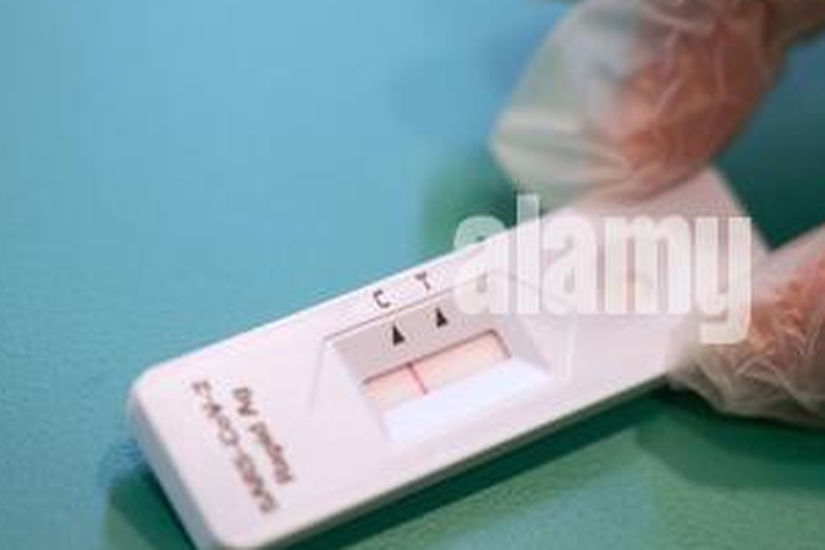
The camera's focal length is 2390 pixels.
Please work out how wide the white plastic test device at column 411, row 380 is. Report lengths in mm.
Roughly 20 millimeters.
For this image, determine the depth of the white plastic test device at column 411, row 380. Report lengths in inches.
Somewhere near 9.2 inches.
